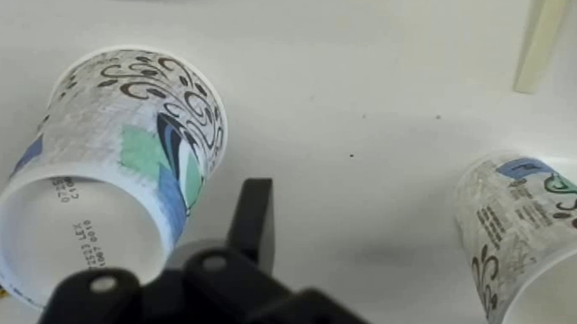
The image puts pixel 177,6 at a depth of 30 cm.
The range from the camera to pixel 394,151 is 33 cm.
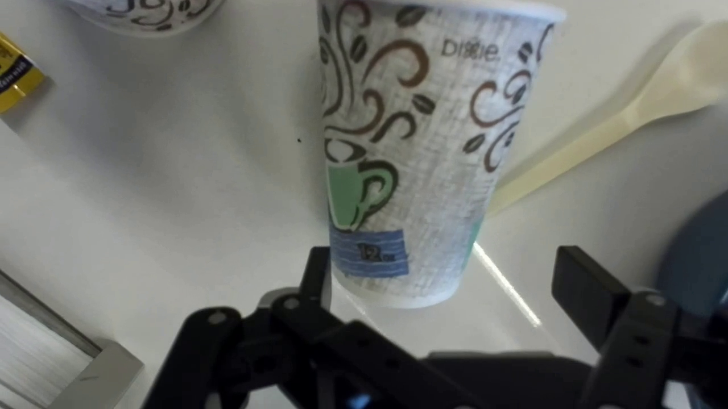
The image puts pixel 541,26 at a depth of 13 cm.
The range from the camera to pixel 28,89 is 19 cm.
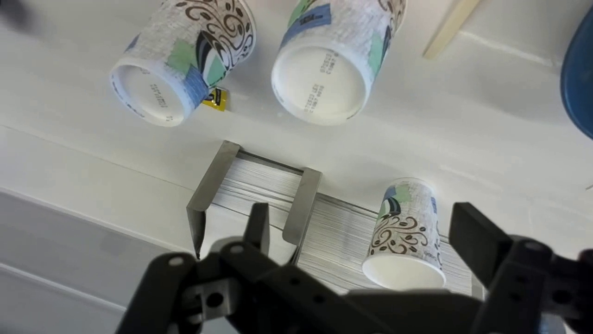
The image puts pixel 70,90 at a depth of 47 cm.
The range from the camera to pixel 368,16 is 20 cm.
